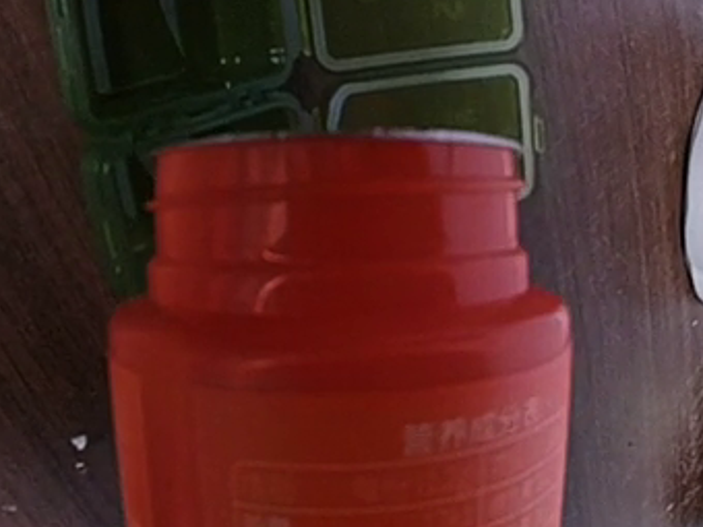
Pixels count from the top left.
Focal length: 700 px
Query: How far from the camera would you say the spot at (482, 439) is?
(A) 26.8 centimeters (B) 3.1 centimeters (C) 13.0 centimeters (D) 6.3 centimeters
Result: D
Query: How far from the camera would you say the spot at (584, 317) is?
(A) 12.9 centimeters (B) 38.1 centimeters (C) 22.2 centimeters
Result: C
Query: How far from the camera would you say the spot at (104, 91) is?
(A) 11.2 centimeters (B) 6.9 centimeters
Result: A
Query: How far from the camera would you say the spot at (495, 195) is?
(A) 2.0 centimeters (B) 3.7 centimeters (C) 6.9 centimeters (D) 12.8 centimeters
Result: C
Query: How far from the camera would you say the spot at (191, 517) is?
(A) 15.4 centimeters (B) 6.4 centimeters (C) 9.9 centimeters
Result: B
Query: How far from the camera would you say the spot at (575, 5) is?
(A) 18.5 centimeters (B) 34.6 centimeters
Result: A
